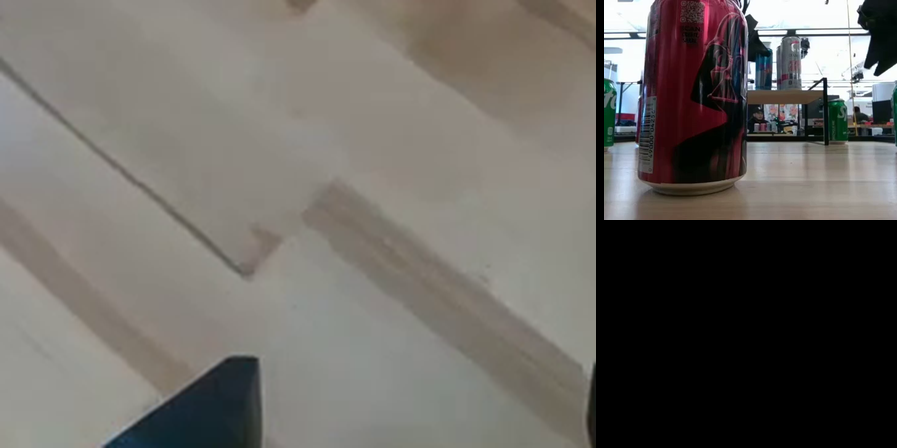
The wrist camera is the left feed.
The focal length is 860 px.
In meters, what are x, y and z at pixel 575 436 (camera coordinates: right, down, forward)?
(0.080, 0.061, 0.240)

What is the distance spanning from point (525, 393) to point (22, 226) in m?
0.17

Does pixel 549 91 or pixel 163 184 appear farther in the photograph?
pixel 163 184

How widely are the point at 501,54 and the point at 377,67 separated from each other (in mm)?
40

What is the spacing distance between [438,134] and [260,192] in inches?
2.34

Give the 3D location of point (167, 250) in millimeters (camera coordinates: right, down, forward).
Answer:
(-41, 9, 281)

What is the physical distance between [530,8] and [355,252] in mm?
96

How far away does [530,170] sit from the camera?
0.26 meters

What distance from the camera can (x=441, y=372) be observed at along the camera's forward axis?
0.25 metres

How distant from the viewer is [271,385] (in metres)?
0.26

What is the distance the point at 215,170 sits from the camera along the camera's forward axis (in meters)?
0.28

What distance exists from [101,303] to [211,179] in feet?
0.17

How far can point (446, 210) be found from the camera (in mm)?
264

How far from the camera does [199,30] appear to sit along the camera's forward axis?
297mm

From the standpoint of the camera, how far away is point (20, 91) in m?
0.31

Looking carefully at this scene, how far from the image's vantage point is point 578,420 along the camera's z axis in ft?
0.79

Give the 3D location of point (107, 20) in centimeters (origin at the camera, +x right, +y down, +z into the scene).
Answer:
(-6.5, -7.0, 30.6)

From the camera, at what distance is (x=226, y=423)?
8.6 cm

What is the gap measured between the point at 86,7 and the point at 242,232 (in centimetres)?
10.1
